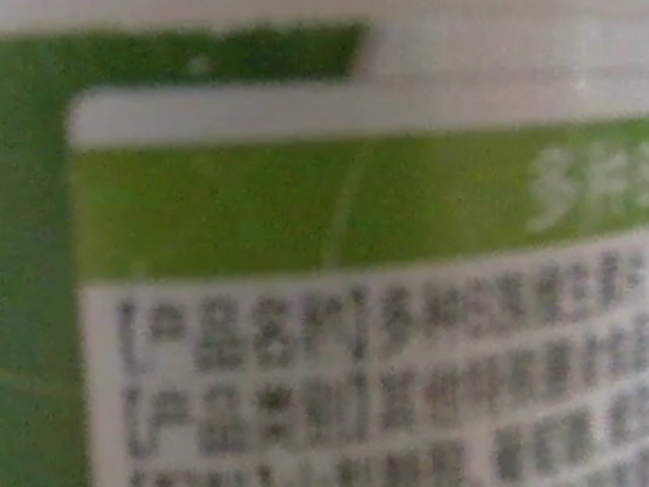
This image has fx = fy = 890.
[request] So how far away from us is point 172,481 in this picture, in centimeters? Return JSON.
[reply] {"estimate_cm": 4.2}
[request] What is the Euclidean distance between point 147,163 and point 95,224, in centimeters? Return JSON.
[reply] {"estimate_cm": 0.4}
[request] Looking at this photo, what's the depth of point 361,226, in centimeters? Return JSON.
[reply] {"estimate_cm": 4.3}
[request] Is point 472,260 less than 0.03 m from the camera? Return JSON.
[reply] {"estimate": false}
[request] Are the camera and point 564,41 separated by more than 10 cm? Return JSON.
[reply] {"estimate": false}
